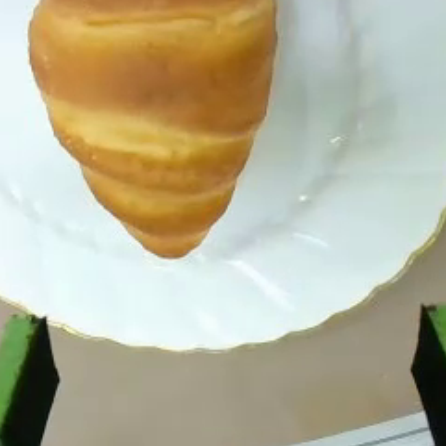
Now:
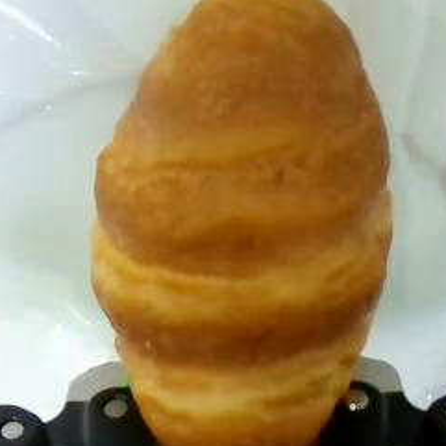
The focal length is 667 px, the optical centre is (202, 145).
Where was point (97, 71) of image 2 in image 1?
out of view
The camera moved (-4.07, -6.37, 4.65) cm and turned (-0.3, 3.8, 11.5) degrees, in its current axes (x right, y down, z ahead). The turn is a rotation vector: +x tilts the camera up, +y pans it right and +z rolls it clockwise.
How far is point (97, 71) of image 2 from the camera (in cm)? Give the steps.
Match in image 1: out of view, so can't triangulate
Depth by eye ≈ 12.2 cm
